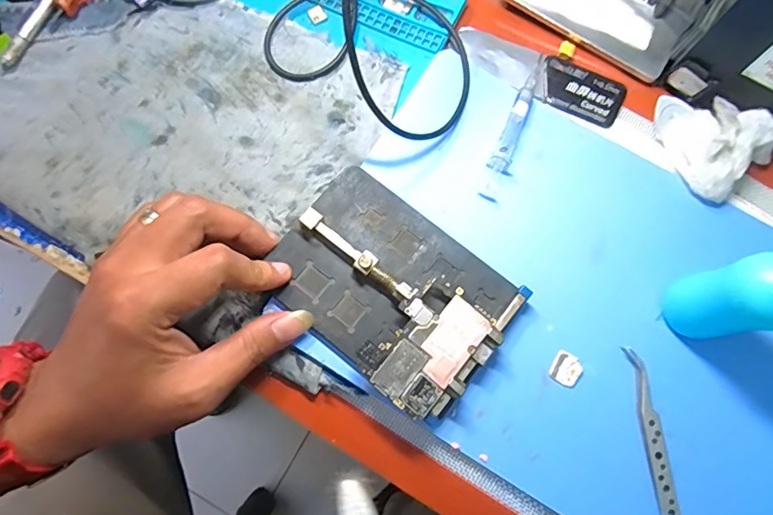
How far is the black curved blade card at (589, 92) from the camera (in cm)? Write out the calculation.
Edges: (543, 69), (623, 105)
True span ~ 5.7 cm
Apparent span = sqrt((623 - 543)**2 + (105 - 69)**2) = 88 px
Focal length ~ 500 px
Distance = focal length * true span / apparent span = 500 * 5.7 / 88 = 32.4 cm
